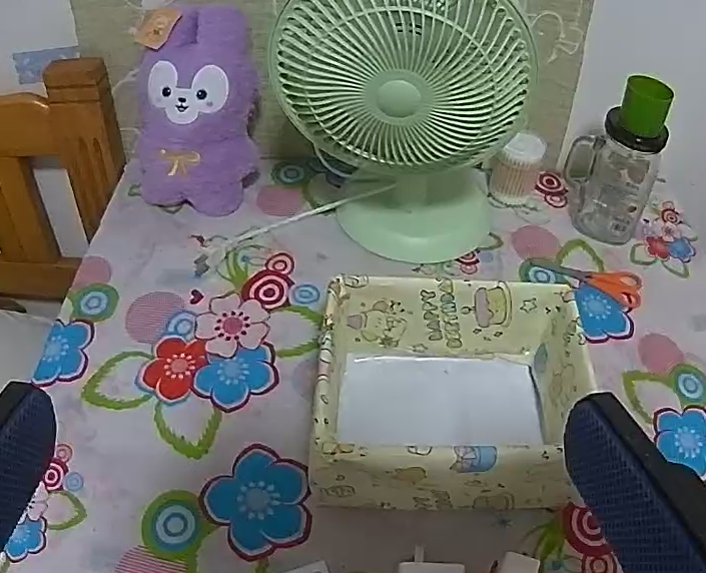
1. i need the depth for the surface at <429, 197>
Somewhere near 673mm.
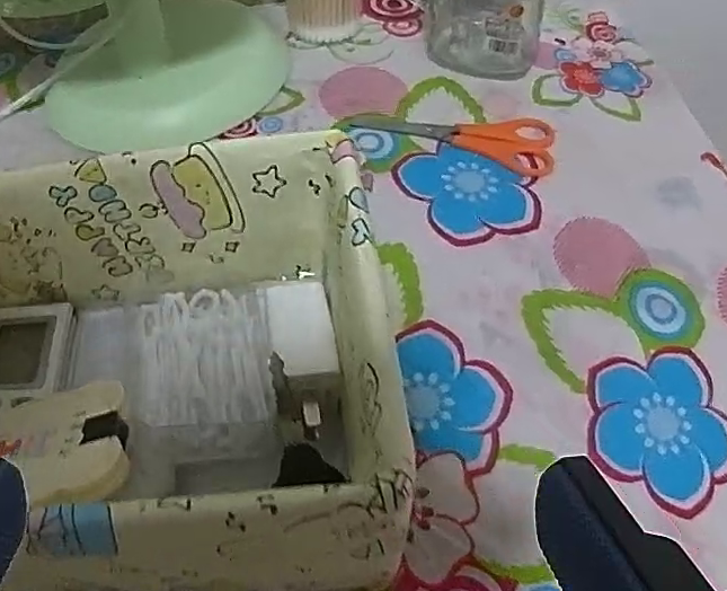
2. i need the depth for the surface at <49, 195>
Somewhere near 265mm.
